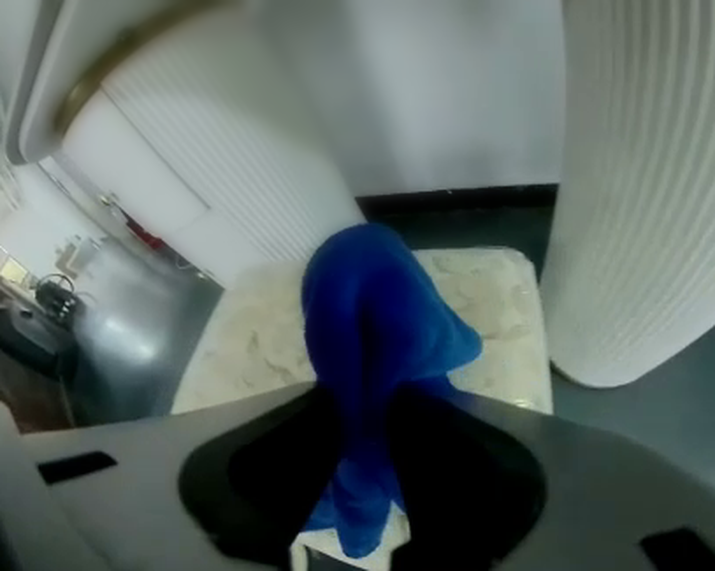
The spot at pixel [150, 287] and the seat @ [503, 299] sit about 70.7 inches from each other.
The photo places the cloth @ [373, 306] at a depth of 3.8 inches.
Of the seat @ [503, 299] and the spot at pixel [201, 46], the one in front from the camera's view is the seat @ [503, 299].
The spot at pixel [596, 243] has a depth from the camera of 9.3 inches.
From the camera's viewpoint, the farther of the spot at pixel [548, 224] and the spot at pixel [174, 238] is the spot at pixel [548, 224].
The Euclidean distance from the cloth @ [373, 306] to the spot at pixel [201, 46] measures 15.4 inches.
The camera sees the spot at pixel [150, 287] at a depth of 54.0 inches.
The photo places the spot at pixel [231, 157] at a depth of 13.0 inches.
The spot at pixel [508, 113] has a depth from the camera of 18.7 inches.
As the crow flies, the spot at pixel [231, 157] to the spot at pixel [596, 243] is 19.1 inches.
